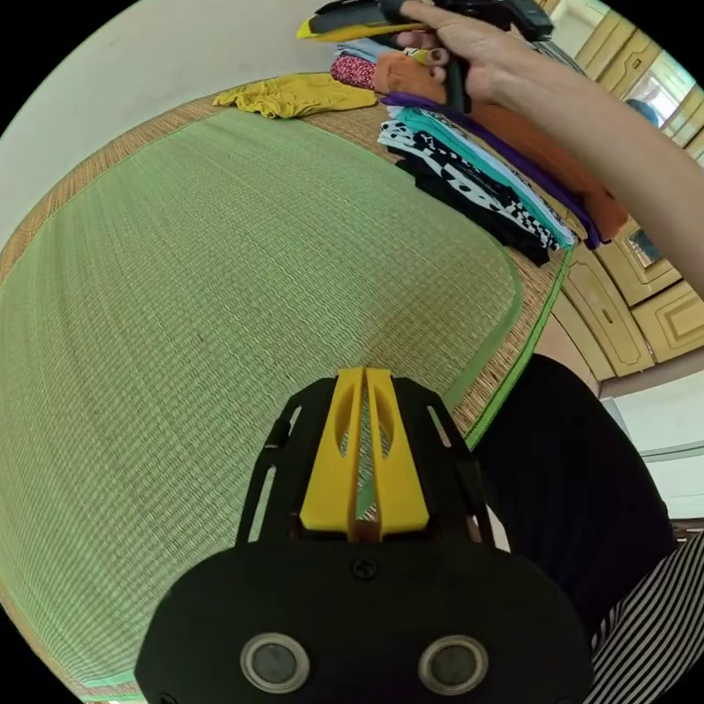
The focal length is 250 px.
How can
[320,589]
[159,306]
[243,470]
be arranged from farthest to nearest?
1. [159,306]
2. [243,470]
3. [320,589]

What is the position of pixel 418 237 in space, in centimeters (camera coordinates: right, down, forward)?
(8.4, -15.0, 30.1)

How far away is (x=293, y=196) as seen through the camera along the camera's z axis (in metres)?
0.302

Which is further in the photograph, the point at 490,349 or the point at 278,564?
the point at 490,349

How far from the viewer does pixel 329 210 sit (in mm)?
299

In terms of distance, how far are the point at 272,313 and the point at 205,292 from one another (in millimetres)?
80

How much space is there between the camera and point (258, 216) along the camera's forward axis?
0.280 metres

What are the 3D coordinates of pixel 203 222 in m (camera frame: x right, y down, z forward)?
(-0.191, -0.171, 0.268)

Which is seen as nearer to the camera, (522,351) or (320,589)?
(320,589)

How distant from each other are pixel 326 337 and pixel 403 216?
0.214 m

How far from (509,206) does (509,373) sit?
27.1 cm

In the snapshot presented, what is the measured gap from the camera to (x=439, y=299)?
267 mm

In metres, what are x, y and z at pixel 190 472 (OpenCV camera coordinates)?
(-0.140, 0.098, 0.171)

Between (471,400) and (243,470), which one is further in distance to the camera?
(471,400)

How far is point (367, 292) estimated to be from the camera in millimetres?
256

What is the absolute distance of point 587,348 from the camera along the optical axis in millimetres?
1094

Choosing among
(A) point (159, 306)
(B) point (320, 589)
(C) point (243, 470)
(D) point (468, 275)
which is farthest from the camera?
(D) point (468, 275)

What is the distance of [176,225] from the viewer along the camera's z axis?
10.38 inches

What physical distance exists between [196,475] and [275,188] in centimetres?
36.1

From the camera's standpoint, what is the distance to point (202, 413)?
191mm

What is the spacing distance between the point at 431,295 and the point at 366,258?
8.4 cm

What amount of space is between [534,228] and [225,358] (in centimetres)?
44.6

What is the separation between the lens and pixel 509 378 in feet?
0.789
